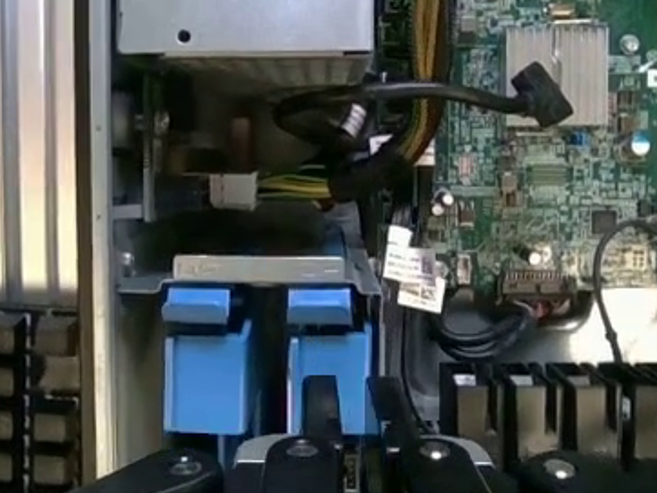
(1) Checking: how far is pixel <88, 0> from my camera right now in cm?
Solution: Around 16 centimeters
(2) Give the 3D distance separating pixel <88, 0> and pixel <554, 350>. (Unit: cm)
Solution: Around 26 centimeters
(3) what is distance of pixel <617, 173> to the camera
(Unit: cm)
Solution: Around 32 centimeters
